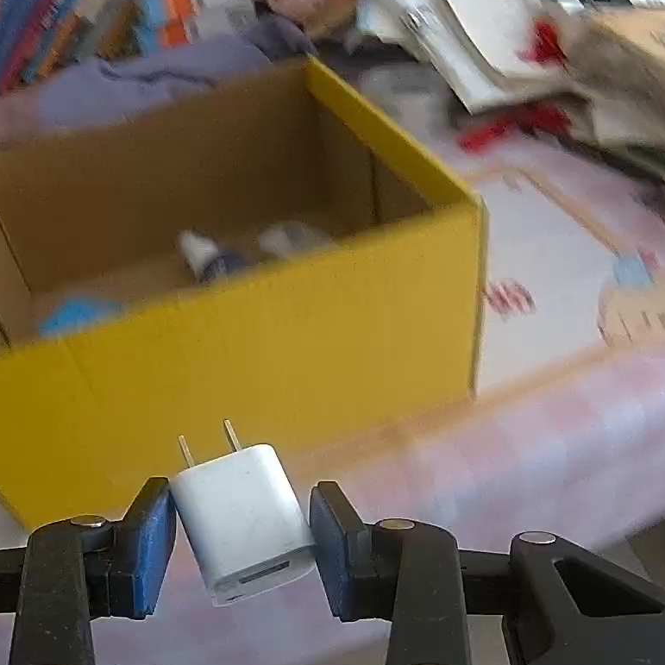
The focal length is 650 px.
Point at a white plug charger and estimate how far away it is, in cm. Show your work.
Pixel: (247, 527)
Edges: (184, 528), (291, 487)
Size in the image = sqrt((291 - 184)^2 + (528 - 487)^2) = 115 px
True size: about 2.3 cm
Distance = focal length * true size / size in the image = 650 * 2.3 / 115 = 13.0 cm
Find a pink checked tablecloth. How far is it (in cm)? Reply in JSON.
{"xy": [649, 389], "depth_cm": 29.4}
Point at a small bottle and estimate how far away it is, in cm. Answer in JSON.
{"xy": [209, 260], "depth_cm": 38.6}
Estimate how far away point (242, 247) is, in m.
0.445
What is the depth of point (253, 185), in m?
0.437
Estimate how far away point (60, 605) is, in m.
0.072
